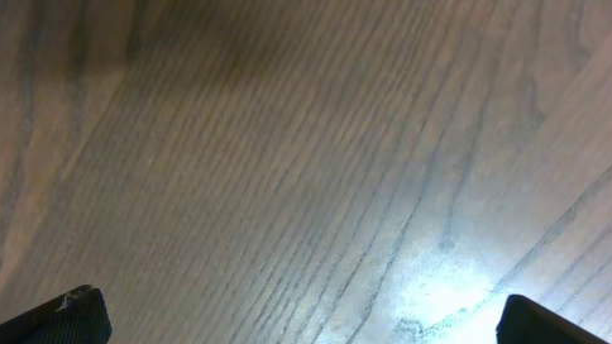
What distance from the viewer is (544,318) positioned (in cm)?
8.0

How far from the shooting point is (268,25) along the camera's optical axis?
188 mm

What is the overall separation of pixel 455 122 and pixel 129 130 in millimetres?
157

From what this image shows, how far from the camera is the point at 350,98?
0.643 feet

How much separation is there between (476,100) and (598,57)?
6.3cm

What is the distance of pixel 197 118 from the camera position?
0.193 m

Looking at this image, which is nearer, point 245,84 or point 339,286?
point 245,84

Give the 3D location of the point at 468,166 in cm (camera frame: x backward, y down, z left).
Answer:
(-20.6, -0.3, -8.1)

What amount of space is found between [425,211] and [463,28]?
90 millimetres

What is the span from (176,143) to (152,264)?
0.063 meters

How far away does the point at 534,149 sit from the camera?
20.6cm

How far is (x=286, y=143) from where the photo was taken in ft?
0.649

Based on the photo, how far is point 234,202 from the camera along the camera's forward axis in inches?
7.92

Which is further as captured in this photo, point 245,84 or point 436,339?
point 436,339

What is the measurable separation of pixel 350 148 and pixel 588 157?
12.1 centimetres

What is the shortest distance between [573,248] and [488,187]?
5.9cm

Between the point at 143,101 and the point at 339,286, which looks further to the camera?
the point at 339,286

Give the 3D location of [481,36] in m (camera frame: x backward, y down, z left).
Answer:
(-0.195, -0.064, -0.083)

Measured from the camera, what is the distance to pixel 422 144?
20.2cm

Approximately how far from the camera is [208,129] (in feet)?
0.637

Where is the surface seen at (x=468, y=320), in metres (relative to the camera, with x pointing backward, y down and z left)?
(-0.221, 0.080, -0.087)
